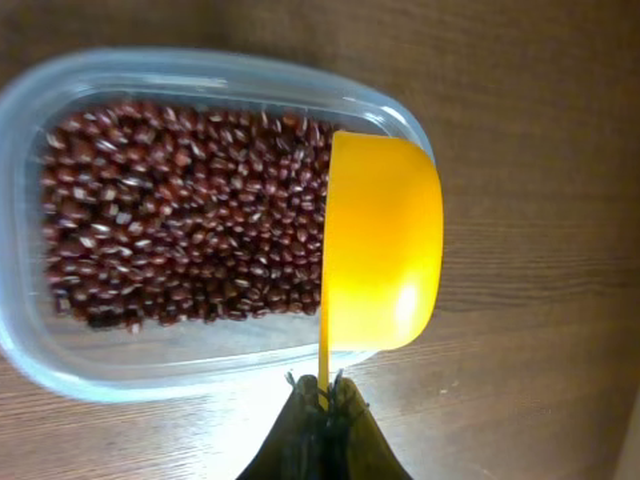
- From the camera's viewpoint, is the point at x=583, y=440 closer in than the point at x=40, y=266?
(a) Yes
(b) No
- b
- Checking: how far is the point at x=183, y=168 from my camera right now?
(a) 30.3 centimeters
(b) 17.2 centimeters
(c) 53.3 centimeters
- b
- So how far away from us is the point at x=334, y=47 in this picture?
(a) 47.1 centimeters
(b) 197.2 centimeters
(c) 96.4 centimeters
(d) 23.1 centimeters
- d
